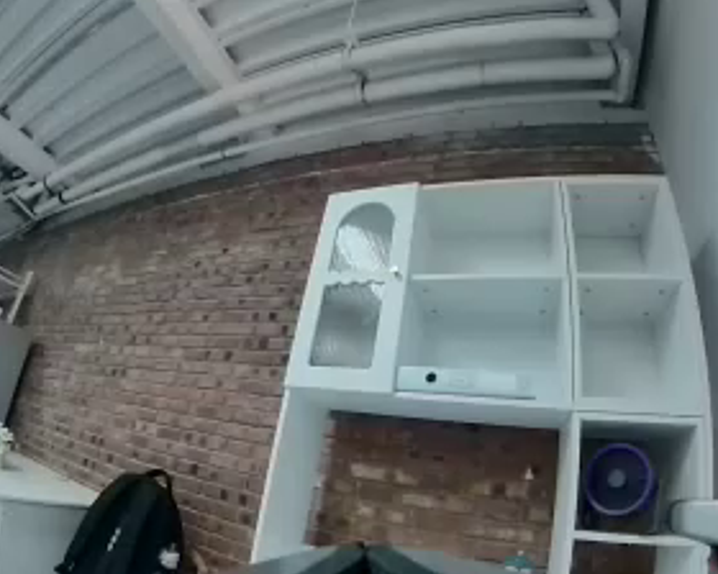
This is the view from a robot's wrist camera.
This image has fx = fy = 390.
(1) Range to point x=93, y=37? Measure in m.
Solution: 1.90
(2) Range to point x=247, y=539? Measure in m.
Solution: 1.15
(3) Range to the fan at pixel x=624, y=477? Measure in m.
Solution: 0.65
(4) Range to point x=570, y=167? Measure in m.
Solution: 1.44
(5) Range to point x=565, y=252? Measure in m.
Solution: 0.92
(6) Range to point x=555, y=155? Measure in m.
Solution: 1.50
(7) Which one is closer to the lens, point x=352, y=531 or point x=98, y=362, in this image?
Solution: point x=352, y=531
